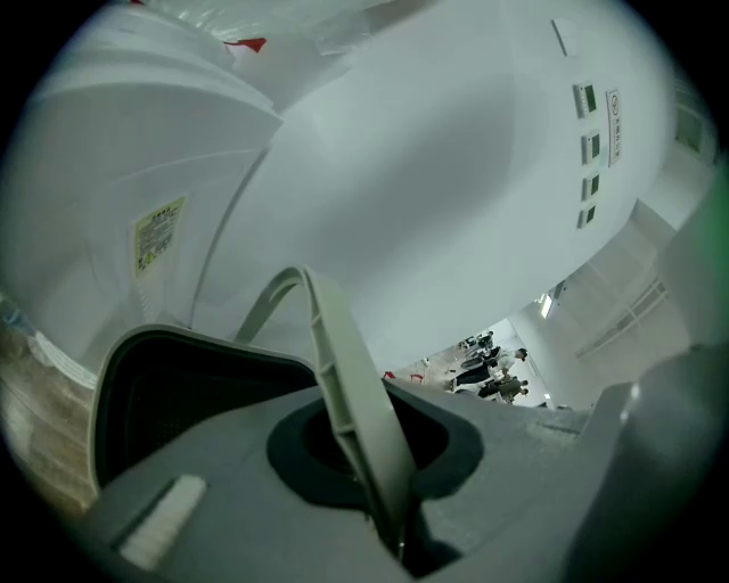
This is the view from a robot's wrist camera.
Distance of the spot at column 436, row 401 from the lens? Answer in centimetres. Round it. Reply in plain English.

About 7 cm.

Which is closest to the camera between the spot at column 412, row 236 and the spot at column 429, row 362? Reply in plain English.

Should be the spot at column 412, row 236.

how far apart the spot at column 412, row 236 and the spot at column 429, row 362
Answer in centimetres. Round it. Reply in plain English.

roughly 288 cm

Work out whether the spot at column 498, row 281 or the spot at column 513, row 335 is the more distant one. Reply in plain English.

That would be the spot at column 513, row 335.

